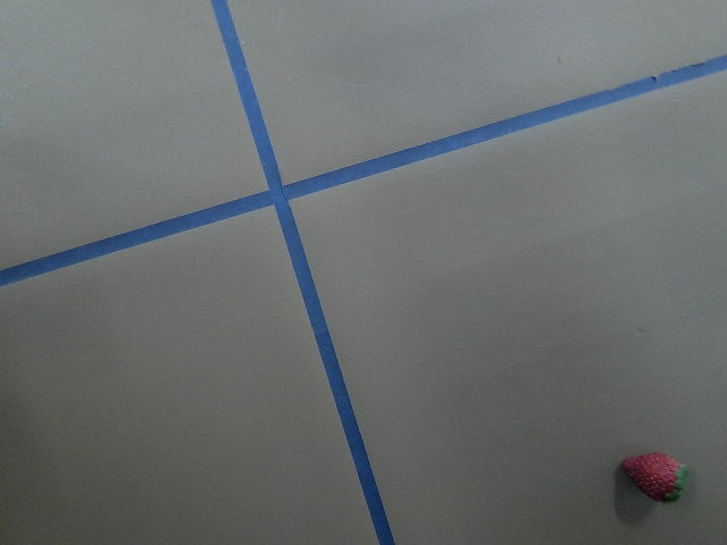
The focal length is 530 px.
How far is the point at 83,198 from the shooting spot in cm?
34.1

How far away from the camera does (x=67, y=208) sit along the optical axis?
0.341m

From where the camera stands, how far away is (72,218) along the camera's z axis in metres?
0.341

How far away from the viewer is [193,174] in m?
0.344

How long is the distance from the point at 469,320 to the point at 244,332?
149 millimetres

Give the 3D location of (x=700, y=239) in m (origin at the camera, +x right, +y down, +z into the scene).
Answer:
(0.229, -0.025, 0.360)

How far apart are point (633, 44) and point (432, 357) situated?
0.251 metres

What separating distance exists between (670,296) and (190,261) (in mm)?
323

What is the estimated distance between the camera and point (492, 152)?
353 mm

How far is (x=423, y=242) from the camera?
0.351 meters

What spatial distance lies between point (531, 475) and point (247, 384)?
20.0 cm

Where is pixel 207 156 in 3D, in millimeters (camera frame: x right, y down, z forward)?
(-102, -78, 345)

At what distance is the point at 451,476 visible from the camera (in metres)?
0.354

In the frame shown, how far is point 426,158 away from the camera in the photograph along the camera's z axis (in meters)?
0.351

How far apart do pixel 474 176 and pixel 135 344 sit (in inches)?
9.77

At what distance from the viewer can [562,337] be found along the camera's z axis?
1.169ft

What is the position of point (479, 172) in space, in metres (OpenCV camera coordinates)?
(0.077, -0.069, 0.352)

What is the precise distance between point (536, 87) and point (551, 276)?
127 millimetres
